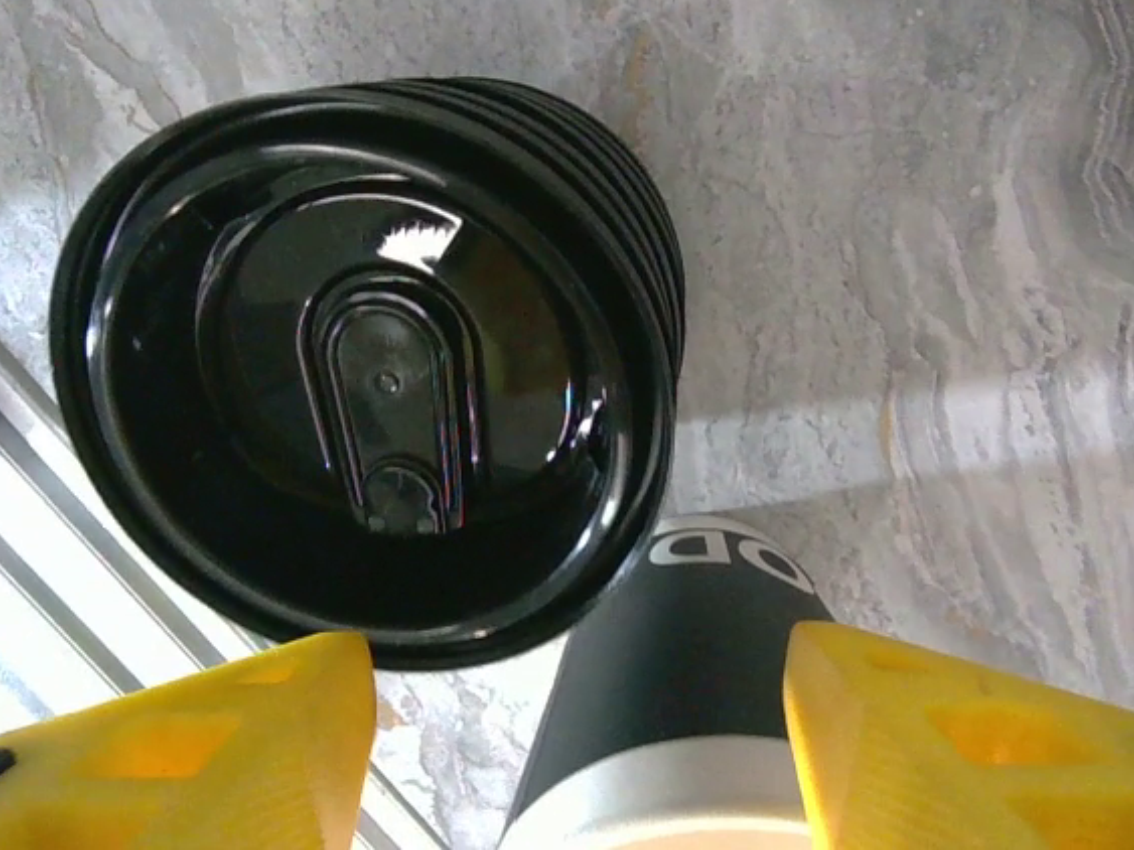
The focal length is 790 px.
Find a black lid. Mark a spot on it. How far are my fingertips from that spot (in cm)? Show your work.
Where the fingertips would meet: at (581, 665), depth ≈ 9.3 cm
Black lid: at (365, 337), depth ≈ 12.3 cm
Forward = object depth - fingertip depth = 12.3 - 9.3 = 3.0 cm
Right of the fingertips ≈ -3.3 cm
Down from the fingertips ≈ -4.0 cm
Total distance = sqrt(forward^2 + right^2 + down^2) = sqrt(3.0^2 + (-3.3)^2 + (-4.0)^2) = 6.0 cm
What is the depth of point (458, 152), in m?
0.10
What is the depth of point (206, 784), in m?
0.06
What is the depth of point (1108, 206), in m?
0.17
